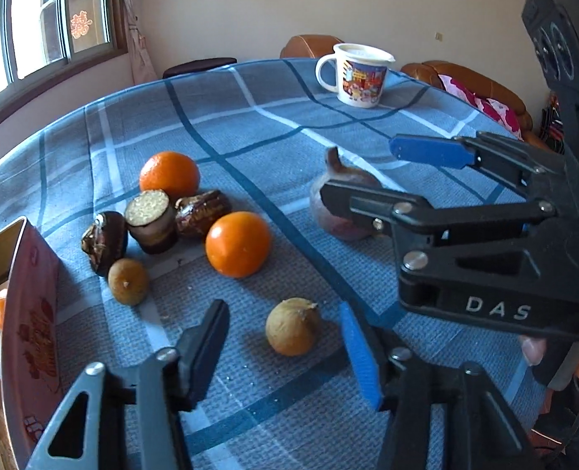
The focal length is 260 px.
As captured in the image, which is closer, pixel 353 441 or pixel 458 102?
pixel 353 441

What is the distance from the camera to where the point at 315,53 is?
41.86 inches

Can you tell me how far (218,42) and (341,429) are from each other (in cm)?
257.5

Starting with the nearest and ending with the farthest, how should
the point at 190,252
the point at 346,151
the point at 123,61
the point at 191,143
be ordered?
the point at 190,252
the point at 346,151
the point at 191,143
the point at 123,61

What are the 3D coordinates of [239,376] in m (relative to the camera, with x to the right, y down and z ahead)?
(-0.024, 0.069, 0.108)

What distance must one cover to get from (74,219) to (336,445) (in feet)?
0.86

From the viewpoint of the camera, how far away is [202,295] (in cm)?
13.8

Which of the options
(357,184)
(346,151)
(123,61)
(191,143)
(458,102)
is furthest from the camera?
(123,61)

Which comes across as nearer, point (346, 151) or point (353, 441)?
point (353, 441)

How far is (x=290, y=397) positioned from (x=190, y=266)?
0.10m

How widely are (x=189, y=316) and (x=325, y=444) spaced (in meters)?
0.10

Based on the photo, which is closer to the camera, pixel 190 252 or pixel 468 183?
pixel 190 252

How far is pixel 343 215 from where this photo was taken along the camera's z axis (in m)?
0.12

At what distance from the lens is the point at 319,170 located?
9.05 inches

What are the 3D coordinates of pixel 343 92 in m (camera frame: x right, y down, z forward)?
(0.091, -0.237, 0.370)

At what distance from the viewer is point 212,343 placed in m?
0.09

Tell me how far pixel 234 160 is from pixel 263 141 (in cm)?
4.6

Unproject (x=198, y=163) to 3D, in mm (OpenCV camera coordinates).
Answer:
(-87, -69, 228)

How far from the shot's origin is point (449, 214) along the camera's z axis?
7.4 cm

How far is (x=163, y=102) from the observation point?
288 mm

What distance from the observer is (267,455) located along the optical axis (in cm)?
8.1

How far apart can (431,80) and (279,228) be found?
249.5 cm

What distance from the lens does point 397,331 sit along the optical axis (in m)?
0.13
